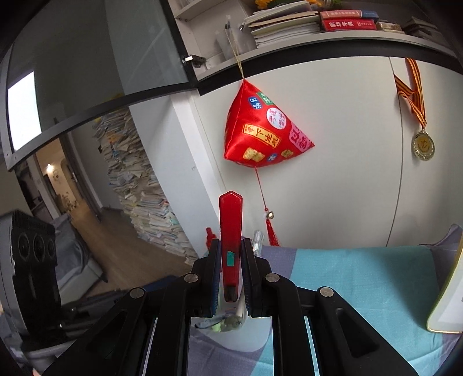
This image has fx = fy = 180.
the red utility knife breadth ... 12 millimeters
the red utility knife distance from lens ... 103 millimeters
